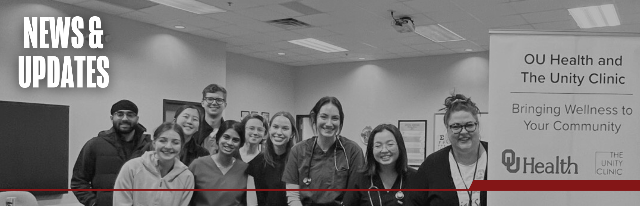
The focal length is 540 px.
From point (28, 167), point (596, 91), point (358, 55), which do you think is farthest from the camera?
point (358, 55)

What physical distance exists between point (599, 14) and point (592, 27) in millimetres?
659

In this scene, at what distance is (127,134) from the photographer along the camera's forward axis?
11.2 ft

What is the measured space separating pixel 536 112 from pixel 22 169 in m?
4.82

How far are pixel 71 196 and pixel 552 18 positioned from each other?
226 inches

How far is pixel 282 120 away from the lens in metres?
2.96

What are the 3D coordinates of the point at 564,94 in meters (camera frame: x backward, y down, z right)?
(-2.25, -0.04, 1.02)

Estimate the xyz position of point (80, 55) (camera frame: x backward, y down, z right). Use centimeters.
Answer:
(-595, -52, -264)

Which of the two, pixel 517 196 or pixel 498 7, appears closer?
pixel 517 196

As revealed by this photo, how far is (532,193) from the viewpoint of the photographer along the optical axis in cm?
225

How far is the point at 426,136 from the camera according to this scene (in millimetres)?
9156

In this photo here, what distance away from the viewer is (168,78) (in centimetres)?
712

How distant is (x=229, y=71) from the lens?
8.99m

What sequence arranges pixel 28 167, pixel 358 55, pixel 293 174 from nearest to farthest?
pixel 293 174
pixel 28 167
pixel 358 55

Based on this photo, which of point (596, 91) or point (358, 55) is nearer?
point (596, 91)

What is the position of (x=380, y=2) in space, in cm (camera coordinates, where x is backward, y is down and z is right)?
(-566, -106, 63)

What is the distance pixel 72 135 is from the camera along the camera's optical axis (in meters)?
5.91

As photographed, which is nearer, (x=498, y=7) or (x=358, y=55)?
(x=498, y=7)

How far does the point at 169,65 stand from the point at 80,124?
1487 mm

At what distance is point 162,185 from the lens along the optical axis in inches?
112

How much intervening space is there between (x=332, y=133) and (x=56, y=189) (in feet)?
12.7

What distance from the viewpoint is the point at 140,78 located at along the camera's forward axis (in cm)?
671

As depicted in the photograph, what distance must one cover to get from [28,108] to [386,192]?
4.23 meters
